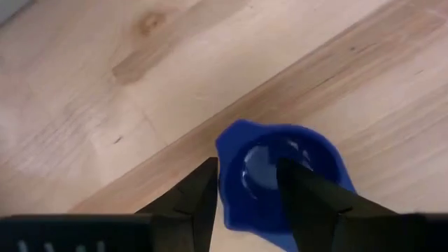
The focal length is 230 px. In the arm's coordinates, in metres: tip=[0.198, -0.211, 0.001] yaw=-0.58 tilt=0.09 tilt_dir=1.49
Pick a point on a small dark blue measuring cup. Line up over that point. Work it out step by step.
Small dark blue measuring cup: at (260, 179)
Spot straight below the gripper: (246, 168)
Gap right in the picture ~ 0.007 m
Gap up in the picture ~ -0.005 m
Picture right, in the arm's axes = (cos(yaw), sin(yaw)) = (cos(-0.58), sin(-0.58)) = (0.836, -0.548)
Picture up, in the arm's axes = (-sin(yaw), cos(yaw)) = (0.548, 0.836)
Move = gap right * picture right + gap up * picture up = 0.007 * (0.836, -0.548) + (-0.005) * (0.548, 0.836) = (0.003, -0.008) m
New position = tip + move = (0.198, -0.211) + (0.003, -0.008) = (0.201, -0.219) m
Distance to move = sqrt(0.003**2 + (-0.008)**2) = 0.009 m
Lined up before moving (within 0.02 m)? 0.009 < 0.02, so yes
